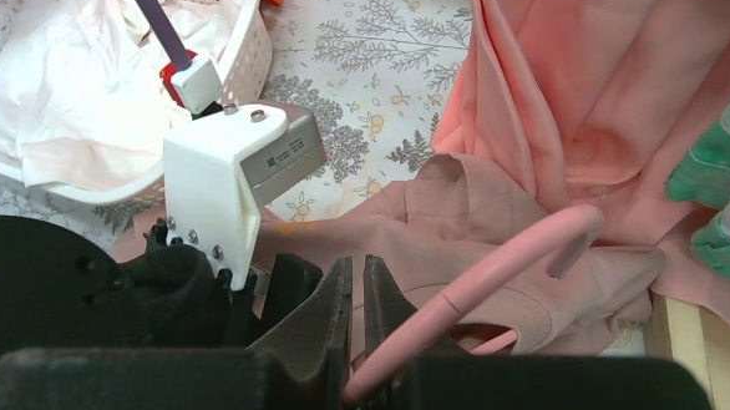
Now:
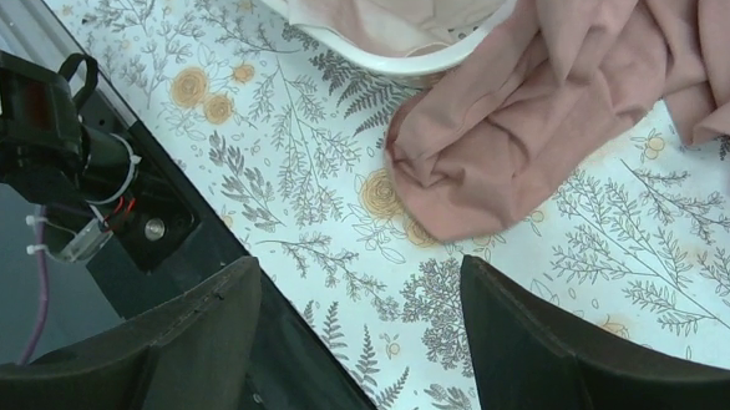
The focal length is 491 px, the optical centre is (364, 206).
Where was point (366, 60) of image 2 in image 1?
[98, 197]
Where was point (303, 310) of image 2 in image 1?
out of view
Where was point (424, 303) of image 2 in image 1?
hidden
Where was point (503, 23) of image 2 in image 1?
hidden
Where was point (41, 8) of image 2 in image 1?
out of view
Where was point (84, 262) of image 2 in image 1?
out of view
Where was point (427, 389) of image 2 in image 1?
out of view
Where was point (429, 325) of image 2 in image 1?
out of view
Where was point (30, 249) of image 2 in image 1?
out of view
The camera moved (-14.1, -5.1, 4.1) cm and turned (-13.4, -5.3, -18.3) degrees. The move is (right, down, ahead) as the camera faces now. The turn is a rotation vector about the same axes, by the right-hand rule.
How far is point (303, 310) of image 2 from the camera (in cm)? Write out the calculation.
Match in image 1: out of view, so can't triangulate
Depth ~ 38.1 cm
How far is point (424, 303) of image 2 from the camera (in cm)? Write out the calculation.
Match in image 1: hidden, so can't triangulate
Depth ~ 35.7 cm
